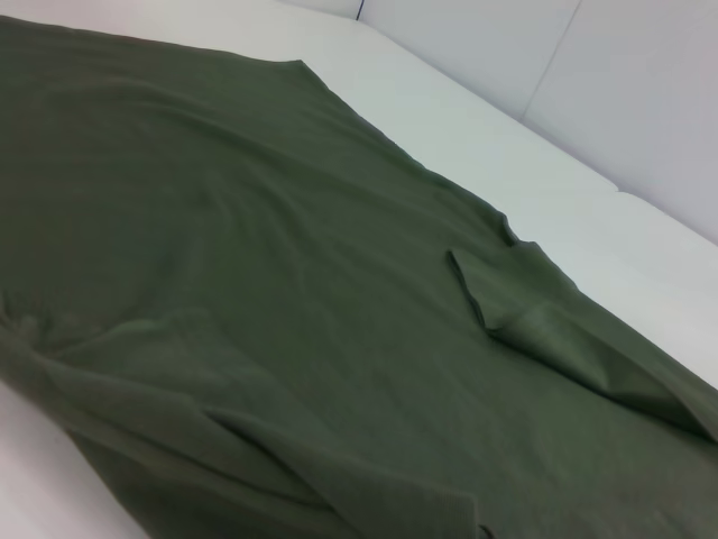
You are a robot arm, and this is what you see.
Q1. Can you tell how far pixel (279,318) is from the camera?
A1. about 378mm

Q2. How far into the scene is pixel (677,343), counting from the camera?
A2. about 556mm

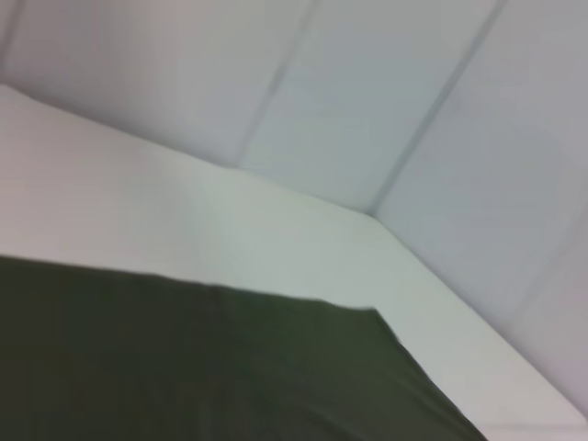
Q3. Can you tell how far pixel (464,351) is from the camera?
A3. about 807mm

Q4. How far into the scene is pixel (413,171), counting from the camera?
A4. about 1161mm

